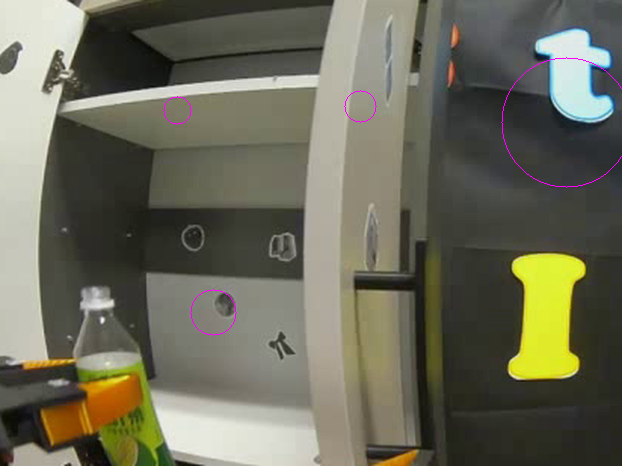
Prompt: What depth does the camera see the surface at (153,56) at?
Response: 78.7cm

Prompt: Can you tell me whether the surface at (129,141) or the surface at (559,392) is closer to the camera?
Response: the surface at (129,141)

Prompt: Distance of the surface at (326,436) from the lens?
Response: 19.6cm

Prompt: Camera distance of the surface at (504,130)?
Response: 99.3cm

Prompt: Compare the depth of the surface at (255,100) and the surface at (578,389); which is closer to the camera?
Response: the surface at (255,100)

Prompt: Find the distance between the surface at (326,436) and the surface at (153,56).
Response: 79.4cm

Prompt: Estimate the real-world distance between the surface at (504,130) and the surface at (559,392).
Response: 70.1cm

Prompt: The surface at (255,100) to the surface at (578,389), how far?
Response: 95.7cm

